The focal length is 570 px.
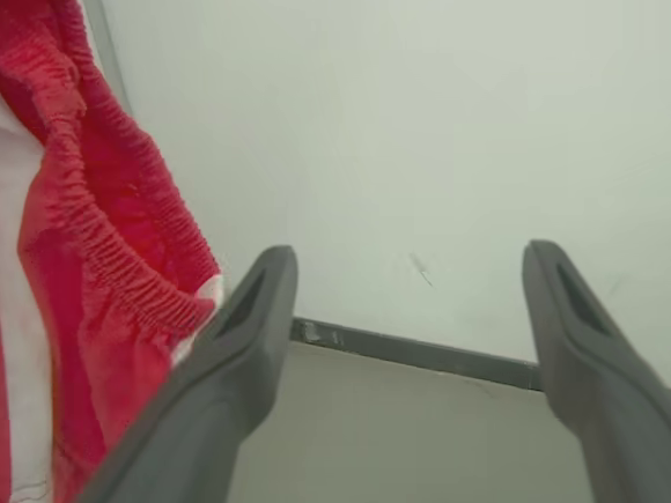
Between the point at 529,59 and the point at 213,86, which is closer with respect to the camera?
the point at 529,59

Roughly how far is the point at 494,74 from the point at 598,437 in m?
0.658

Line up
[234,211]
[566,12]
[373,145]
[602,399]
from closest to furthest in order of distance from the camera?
[602,399], [566,12], [373,145], [234,211]

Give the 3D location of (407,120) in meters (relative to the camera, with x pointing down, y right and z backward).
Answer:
(-0.169, 0.096, -0.746)

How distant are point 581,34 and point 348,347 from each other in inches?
23.20

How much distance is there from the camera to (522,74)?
2.148ft

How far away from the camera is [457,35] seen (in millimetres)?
672

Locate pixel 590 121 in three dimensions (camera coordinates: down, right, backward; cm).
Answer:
(-14.8, 29.2, -63.9)

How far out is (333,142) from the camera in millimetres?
812

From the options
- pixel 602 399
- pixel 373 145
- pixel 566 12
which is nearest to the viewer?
pixel 602 399

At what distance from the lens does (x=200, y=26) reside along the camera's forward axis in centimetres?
83.9

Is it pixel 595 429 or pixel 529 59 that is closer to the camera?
pixel 595 429

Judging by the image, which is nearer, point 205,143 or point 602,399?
point 602,399

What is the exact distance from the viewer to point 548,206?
70.3 cm

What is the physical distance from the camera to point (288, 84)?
811mm

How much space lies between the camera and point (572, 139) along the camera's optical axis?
0.656m

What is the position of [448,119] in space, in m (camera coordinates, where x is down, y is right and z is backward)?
(-0.165, 0.143, -0.719)

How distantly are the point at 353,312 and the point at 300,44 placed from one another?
1.339 ft

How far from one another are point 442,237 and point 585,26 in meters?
0.313

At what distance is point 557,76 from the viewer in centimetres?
63.7

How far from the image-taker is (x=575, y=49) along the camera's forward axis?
0.617m

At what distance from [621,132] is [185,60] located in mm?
610

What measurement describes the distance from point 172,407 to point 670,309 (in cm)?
75.1
